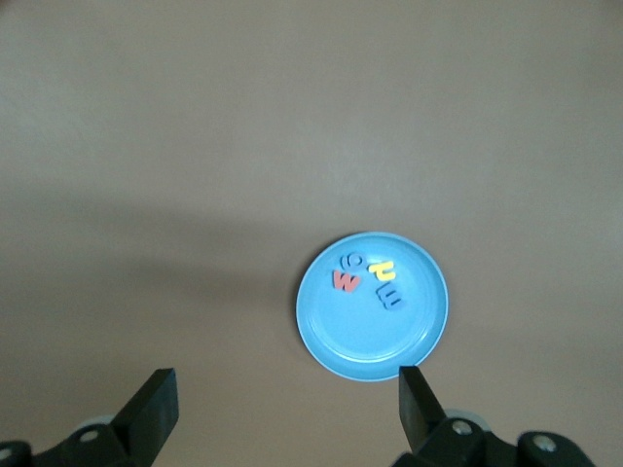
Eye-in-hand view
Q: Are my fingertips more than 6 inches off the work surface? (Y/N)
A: Y.
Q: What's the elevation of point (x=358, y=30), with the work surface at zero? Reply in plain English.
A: It's 0.0 inches up.
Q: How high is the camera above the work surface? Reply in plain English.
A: It's 19.1 inches up.
